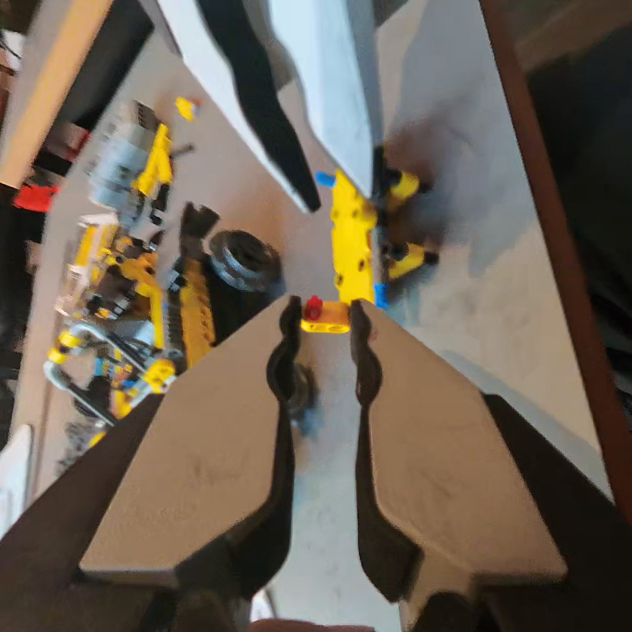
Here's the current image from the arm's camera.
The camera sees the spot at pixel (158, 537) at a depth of 2.6 in.
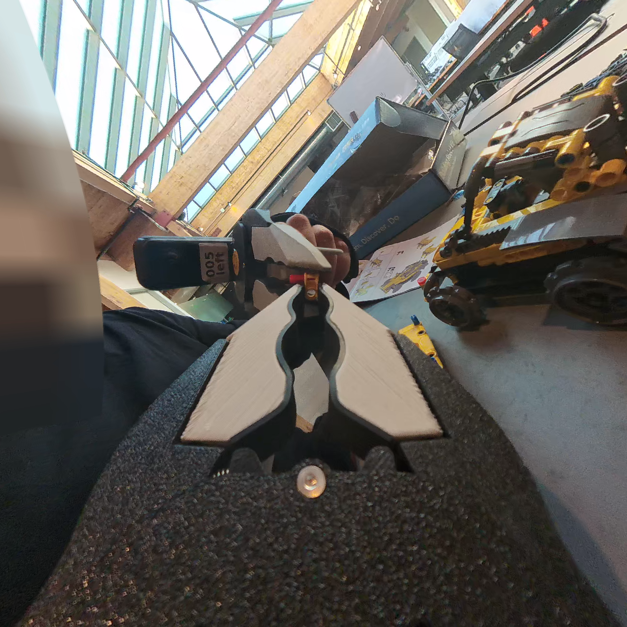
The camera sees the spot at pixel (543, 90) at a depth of 16.3 in.
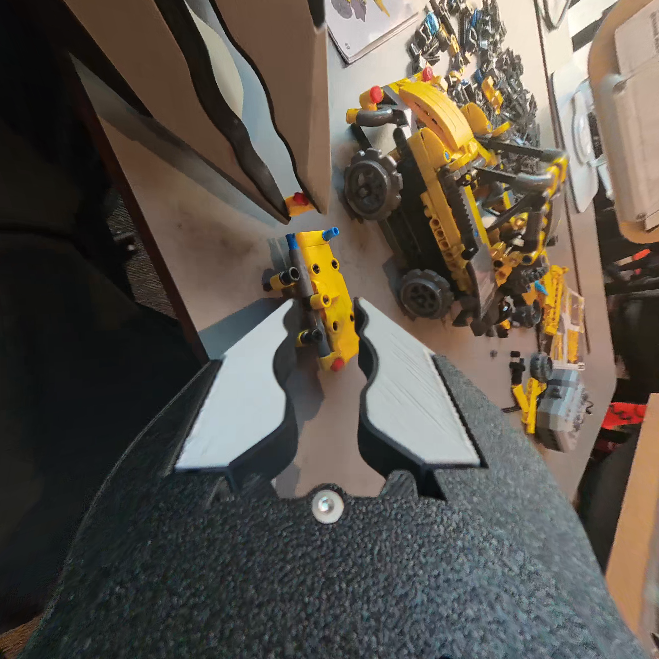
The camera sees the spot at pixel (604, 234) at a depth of 58.4 in.
